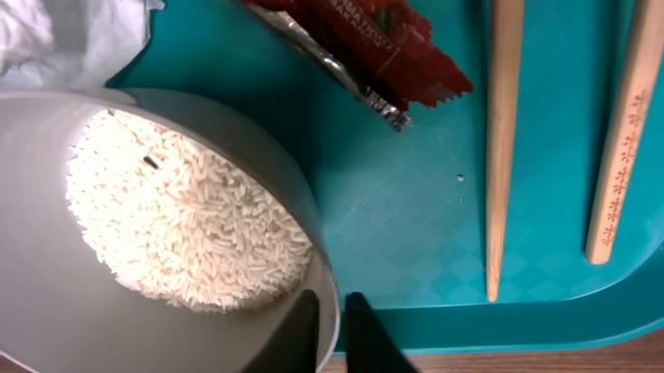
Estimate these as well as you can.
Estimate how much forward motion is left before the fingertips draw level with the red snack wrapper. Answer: 1.3 cm
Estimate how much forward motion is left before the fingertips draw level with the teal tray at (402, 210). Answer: 4.3 cm
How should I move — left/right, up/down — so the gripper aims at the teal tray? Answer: 2.7 cm to the right, then 0.7 cm up
